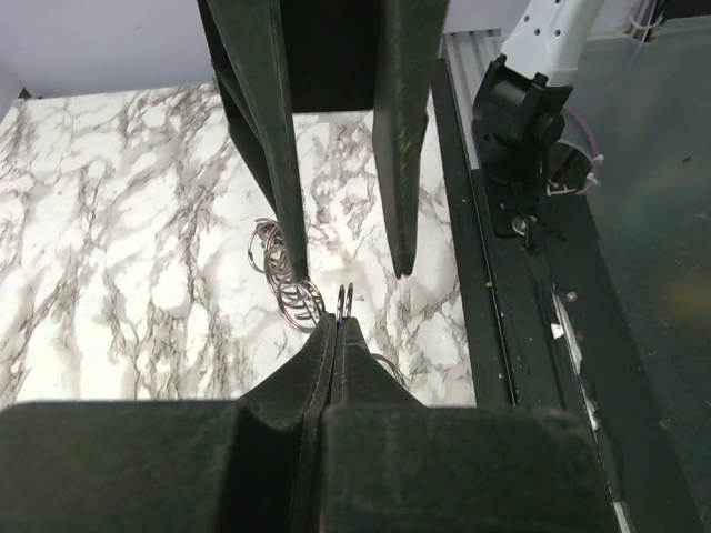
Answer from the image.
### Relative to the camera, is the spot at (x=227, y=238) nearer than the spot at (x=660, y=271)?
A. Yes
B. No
B. No

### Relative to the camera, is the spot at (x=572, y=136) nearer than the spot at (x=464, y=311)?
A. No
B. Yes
A. No

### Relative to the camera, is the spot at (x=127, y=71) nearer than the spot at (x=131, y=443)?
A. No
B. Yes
A. No

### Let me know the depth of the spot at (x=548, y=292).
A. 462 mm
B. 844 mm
A. 462 mm

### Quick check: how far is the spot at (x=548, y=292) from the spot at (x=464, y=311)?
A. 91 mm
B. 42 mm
A. 91 mm

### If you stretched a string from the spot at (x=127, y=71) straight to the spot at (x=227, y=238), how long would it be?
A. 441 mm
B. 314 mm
A. 441 mm

